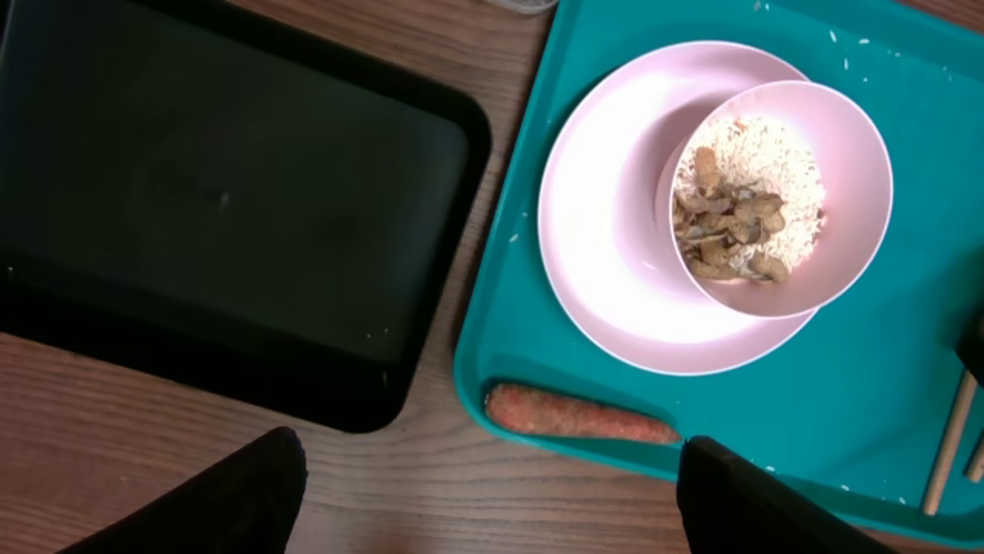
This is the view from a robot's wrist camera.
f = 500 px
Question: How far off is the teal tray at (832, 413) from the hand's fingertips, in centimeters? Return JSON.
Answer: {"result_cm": 33.0}

